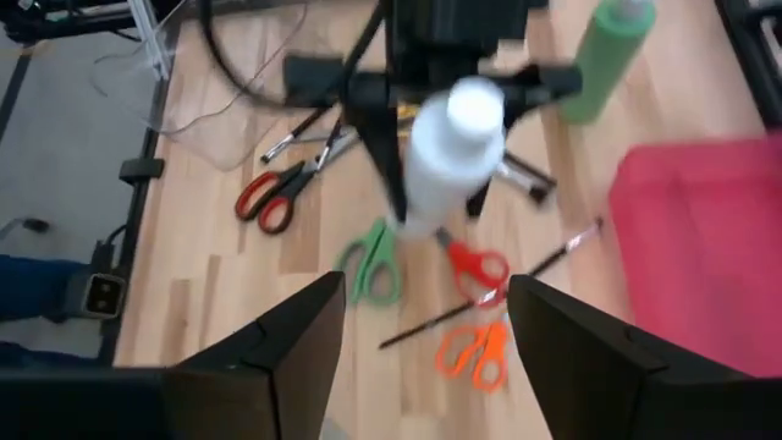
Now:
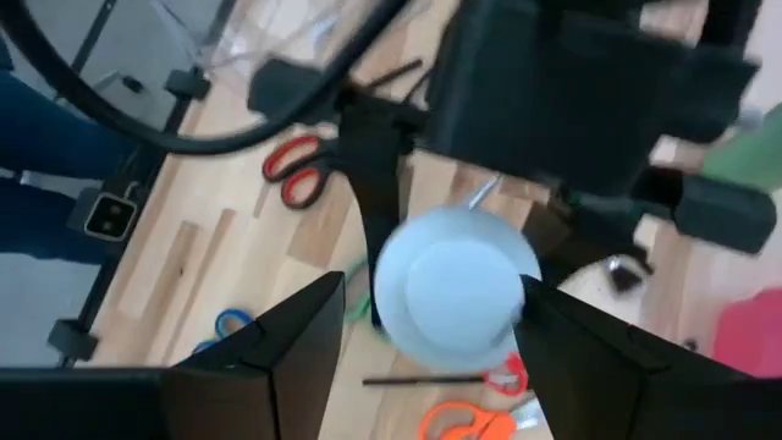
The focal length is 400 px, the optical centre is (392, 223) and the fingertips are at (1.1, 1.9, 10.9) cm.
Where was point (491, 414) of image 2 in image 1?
[488, 327]
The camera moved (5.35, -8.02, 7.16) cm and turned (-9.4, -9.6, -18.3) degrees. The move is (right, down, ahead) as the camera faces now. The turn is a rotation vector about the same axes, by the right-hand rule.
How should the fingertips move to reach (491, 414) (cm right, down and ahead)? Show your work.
In image 1: (488, 327)
Lens distortion: small
Corrected for the turn = (488, 327) rotated by (9.4, 9.6, 18.3) degrees = (528, 299)
Shift in y = 299 - 414 = -115 px
Pixels from centre = 299 - 223 = 76 px
Depth = (focal length × move down - pixels from centre × move ahead) / shift = (400 × (-8.02) - 76 × 7.16) / (-115) = (-3208 - 544.16) / (-115) = -3752.16 / (-115) = 32.6 cm
Right of the camera ≈ 8.2 cm
Down from the camera ≈ 15.8 cm
Offset = (right, down, depth) - fingertips = (8.2, 15.8, 32.6) - (1.1, 1.9, 10.9) = (7.1, 13.9, 21.7) cm
Would the fingertips close on that exact spot? no
